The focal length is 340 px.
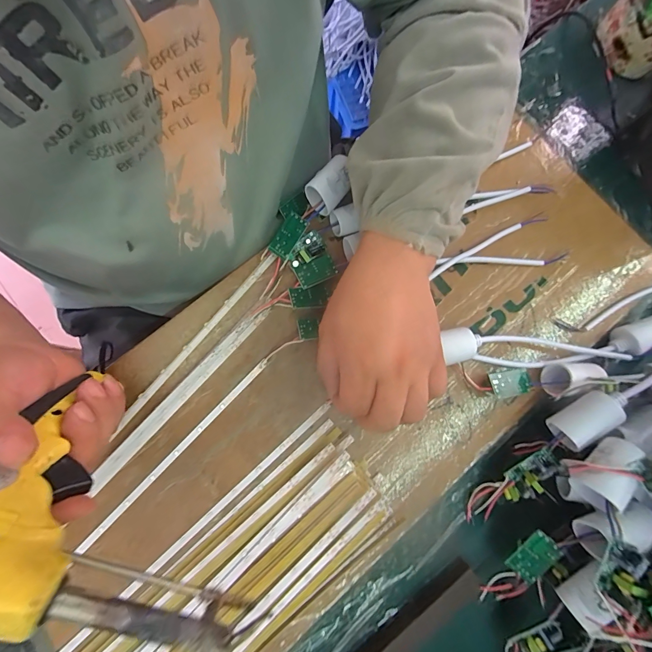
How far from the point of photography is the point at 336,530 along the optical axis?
246 mm

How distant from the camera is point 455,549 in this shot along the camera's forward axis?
0.281 m

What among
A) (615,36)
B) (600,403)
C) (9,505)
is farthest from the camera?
(615,36)

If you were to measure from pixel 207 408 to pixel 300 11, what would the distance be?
279 millimetres

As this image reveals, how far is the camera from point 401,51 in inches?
9.46

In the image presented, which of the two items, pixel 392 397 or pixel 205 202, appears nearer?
pixel 392 397

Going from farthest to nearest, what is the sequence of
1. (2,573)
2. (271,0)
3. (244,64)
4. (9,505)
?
(244,64), (271,0), (9,505), (2,573)

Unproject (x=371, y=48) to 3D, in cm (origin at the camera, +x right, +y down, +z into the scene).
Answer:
(8.9, -53.6, 66.3)

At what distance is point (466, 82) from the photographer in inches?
8.78

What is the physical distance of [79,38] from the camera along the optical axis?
17.6cm

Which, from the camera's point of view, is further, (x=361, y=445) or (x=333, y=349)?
(x=361, y=445)

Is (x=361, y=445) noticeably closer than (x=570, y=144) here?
Yes

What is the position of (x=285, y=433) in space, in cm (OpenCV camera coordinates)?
(-3.4, 9.0, 28.6)

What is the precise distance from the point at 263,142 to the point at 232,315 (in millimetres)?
141

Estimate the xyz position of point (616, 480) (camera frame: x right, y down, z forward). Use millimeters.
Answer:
(187, 99, 221)

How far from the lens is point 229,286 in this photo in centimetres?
30.6

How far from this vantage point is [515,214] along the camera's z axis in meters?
0.329

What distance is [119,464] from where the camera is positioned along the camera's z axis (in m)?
0.272

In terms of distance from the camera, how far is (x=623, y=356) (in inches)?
11.57

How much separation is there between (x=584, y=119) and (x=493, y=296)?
0.739 ft

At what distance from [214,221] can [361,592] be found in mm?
320

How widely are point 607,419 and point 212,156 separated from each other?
1.140 feet

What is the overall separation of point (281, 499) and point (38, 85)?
0.298 meters
